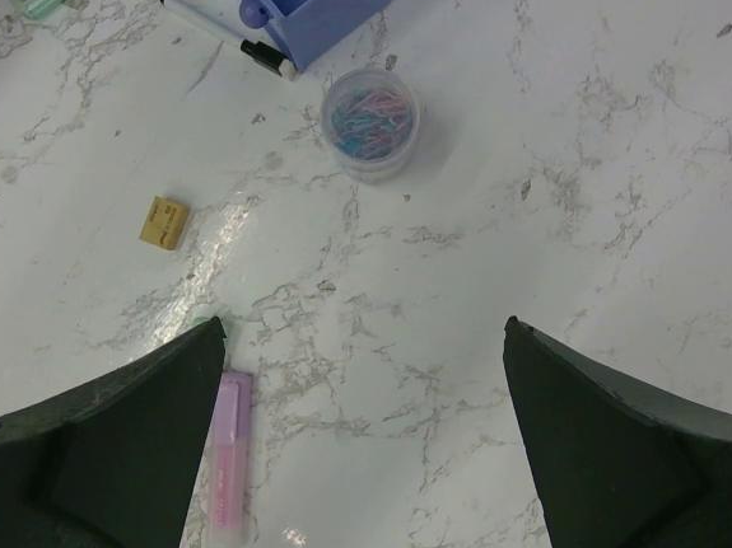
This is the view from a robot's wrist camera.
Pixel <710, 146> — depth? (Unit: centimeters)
Roughly 33.1 cm.
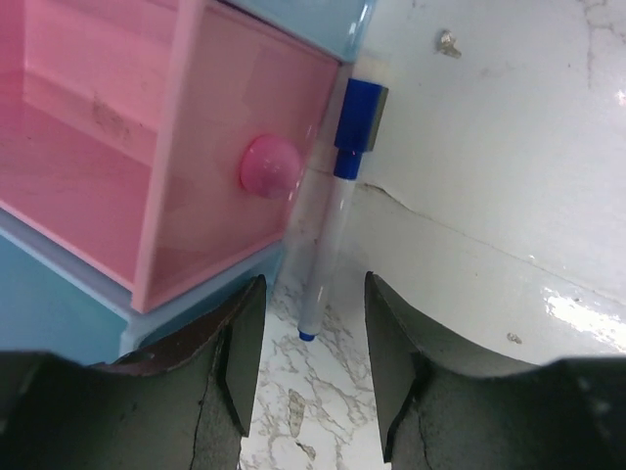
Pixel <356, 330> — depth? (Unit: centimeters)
Roughly 16.0 cm.
